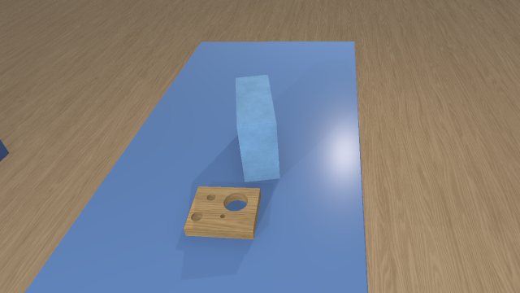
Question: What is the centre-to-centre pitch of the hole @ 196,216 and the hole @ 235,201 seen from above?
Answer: 79 mm

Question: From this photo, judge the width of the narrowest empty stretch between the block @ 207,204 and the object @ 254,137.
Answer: 36 mm

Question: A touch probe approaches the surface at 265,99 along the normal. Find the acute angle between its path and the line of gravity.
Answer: 0 deg

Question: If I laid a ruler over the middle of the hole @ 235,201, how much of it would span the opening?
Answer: 47 mm

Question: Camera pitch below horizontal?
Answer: 39 deg

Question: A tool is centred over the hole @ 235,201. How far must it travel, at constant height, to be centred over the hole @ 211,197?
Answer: 52 mm

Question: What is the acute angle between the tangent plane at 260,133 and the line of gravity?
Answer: 0 deg

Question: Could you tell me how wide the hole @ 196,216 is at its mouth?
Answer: 21 mm

